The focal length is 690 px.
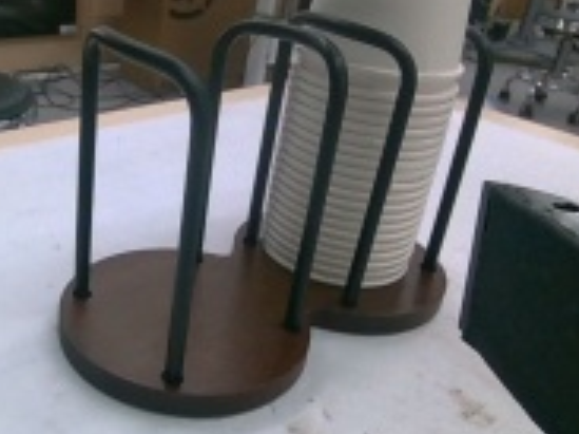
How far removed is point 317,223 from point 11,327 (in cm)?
13.6

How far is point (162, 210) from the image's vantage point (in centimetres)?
40.3

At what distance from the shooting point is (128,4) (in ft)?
9.205

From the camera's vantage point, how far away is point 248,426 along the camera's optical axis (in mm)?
257

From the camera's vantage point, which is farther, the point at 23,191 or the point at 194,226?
the point at 23,191

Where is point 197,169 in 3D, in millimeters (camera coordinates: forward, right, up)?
(212, -29, 15)

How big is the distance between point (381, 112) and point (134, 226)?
155 millimetres

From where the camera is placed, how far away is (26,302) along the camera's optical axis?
11.64 inches

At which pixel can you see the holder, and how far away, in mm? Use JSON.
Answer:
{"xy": [188, 350], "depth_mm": 271}

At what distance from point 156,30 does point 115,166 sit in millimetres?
2383

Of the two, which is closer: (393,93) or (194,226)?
(194,226)

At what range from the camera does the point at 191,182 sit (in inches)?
8.41

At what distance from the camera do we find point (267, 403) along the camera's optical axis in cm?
27.0

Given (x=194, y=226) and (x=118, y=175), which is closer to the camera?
(x=194, y=226)

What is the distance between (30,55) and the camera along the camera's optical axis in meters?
2.707

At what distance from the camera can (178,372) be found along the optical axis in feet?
0.825

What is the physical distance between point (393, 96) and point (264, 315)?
108 mm

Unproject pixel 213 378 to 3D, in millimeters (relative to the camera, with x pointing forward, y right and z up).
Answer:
(260, -29, -61)
